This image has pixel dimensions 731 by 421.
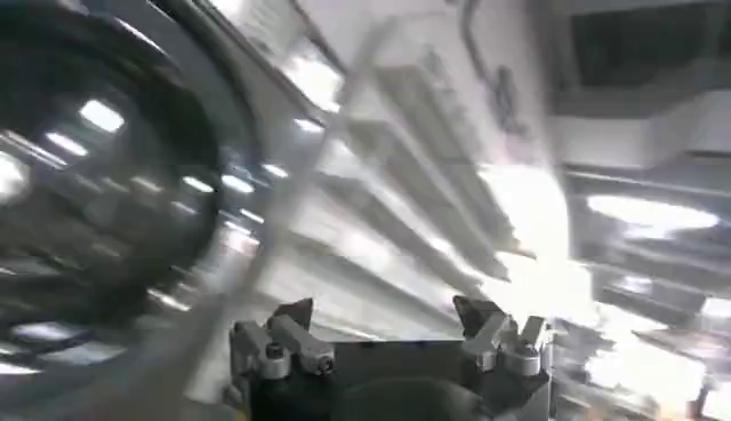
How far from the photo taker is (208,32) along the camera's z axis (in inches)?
22.16
